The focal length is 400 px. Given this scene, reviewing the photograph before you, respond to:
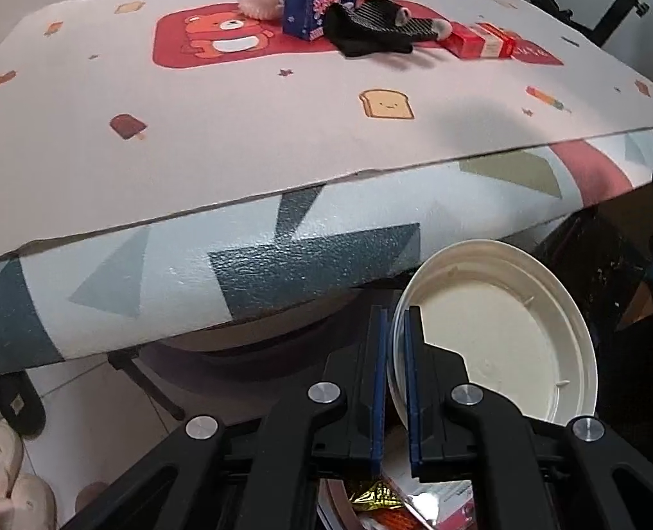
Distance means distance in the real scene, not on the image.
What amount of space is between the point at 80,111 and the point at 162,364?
33.1cm

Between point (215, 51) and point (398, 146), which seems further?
point (215, 51)

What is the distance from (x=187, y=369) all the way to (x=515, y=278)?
0.44 metres

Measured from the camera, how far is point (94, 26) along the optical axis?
0.37 metres

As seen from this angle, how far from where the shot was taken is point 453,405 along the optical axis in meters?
0.07

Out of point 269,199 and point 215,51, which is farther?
point 215,51

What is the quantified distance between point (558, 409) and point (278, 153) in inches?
8.39

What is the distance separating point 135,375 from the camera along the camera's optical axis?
1.457ft

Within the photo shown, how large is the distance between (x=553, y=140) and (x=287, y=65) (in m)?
0.25

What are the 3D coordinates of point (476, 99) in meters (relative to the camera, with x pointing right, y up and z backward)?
(0.132, 0.148, -0.313)

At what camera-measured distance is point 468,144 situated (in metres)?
0.27

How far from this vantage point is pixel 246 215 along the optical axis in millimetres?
217

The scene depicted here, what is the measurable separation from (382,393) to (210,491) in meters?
0.04

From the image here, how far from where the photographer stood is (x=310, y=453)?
70mm

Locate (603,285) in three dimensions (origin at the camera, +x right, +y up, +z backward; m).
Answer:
(0.687, -0.072, -0.816)

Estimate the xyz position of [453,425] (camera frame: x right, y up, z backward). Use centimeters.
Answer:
(2.4, -3.3, -7.3)

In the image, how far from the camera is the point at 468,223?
0.23 m

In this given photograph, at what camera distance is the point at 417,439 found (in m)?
0.07

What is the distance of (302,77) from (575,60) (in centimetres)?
42.0

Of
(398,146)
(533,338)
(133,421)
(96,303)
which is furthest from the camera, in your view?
(133,421)

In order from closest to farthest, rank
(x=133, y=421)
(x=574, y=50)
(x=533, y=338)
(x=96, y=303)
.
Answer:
(x=533, y=338)
(x=96, y=303)
(x=574, y=50)
(x=133, y=421)

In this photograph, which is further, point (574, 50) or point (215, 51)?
point (574, 50)

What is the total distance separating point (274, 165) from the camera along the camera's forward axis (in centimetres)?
24.0
